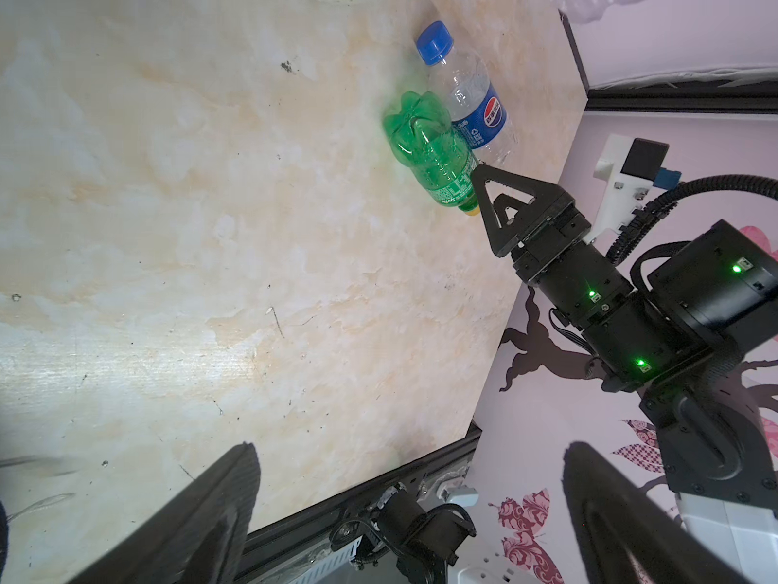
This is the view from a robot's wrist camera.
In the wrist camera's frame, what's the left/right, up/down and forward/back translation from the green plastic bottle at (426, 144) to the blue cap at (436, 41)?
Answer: 0.9 centimetres to the right, 8.8 centimetres up, 0.2 centimetres forward.
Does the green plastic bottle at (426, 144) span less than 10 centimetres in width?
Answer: Yep.
